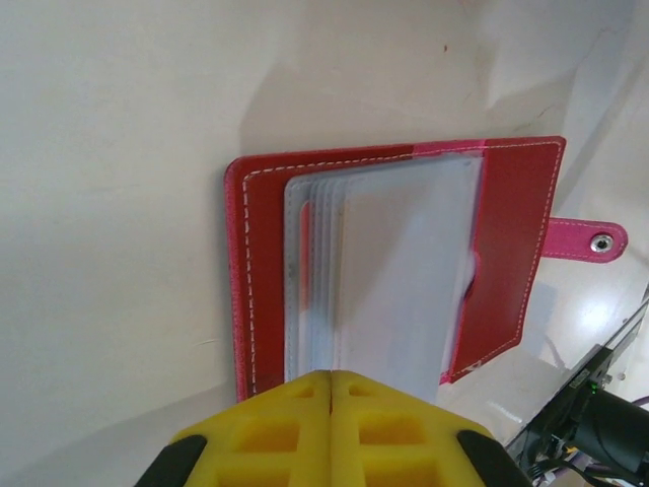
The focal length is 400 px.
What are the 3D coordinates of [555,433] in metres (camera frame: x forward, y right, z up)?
(0.362, 0.211, -0.175)

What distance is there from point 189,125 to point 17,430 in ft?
0.20

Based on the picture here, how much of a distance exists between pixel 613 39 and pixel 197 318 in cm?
23.8

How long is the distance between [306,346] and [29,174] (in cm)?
6.7

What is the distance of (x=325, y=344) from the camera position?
0.10 meters

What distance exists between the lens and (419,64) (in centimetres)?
11.0

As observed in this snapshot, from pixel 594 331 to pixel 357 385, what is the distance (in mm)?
394

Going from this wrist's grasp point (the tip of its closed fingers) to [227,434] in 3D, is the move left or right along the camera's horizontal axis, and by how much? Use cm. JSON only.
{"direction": "left", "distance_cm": 1.7}

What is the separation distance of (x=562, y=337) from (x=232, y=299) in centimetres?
30.7

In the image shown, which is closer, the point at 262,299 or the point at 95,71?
the point at 95,71

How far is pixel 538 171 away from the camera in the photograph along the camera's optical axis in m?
0.17

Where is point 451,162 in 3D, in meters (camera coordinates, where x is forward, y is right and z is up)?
(0.115, 0.036, 0.023)

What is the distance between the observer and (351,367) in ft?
0.36

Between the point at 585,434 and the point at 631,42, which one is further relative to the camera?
the point at 585,434

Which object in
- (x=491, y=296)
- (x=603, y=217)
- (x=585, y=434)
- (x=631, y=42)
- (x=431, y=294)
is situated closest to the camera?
(x=431, y=294)

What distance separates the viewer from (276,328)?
94 millimetres

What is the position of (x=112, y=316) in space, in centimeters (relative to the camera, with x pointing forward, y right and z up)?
(7.5, -4.0, -1.4)

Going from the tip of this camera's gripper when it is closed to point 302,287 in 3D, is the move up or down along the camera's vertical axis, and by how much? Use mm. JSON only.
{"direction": "up", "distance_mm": 24}

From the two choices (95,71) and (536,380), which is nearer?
(95,71)

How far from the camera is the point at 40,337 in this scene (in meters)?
0.07

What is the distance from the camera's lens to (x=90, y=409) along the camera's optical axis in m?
0.08

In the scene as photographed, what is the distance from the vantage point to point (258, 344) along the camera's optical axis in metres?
0.09

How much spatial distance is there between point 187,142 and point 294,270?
0.117 feet

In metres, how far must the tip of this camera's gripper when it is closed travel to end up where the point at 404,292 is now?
0.04

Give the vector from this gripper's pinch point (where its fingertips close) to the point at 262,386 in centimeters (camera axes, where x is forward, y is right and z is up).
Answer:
(0.4, -1.7, 0.0)

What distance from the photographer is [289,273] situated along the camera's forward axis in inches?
3.58

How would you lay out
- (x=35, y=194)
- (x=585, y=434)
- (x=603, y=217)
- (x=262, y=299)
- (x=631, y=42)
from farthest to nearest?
(x=585, y=434), (x=603, y=217), (x=631, y=42), (x=262, y=299), (x=35, y=194)
